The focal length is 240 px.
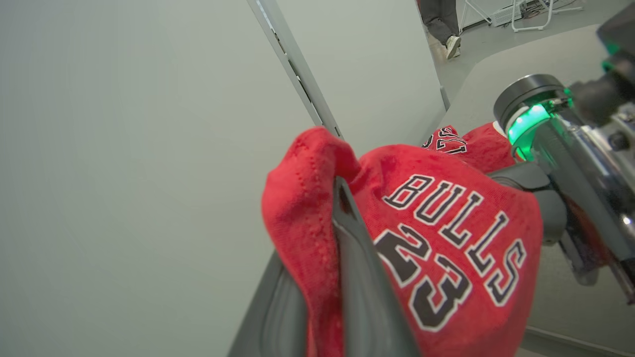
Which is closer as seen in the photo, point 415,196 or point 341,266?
point 341,266

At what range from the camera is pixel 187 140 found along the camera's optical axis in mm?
477

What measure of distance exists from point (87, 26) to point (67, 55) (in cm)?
5.9

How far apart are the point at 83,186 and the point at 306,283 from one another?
47.3 centimetres

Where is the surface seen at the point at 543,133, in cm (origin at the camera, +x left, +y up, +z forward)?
(-13.1, 2.1, 13.5)

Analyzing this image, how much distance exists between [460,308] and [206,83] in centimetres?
56.1

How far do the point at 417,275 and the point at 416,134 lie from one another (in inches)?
47.11

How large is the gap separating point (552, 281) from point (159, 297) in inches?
26.07

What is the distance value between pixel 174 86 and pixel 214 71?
9.4 centimetres

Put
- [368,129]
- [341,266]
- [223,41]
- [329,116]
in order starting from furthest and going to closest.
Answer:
[368,129], [329,116], [223,41], [341,266]

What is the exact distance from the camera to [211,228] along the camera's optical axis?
0.506 m

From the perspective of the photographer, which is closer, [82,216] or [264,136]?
[82,216]

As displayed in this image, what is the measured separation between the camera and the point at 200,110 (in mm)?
494

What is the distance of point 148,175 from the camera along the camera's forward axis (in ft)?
1.399

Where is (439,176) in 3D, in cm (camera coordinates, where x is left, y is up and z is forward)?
(-5.5, -0.3, 11.0)

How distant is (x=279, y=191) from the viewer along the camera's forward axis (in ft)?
0.242

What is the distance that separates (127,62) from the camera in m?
0.401

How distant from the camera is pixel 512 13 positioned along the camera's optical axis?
2674mm

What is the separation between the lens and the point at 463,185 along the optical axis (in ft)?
0.342

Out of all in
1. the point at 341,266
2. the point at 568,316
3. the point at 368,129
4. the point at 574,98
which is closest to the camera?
the point at 341,266

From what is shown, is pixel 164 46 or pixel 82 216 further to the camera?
pixel 164 46

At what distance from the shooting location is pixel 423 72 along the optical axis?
1.245 m

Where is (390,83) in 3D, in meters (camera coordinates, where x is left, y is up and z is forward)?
(-0.306, 0.371, 1.021)
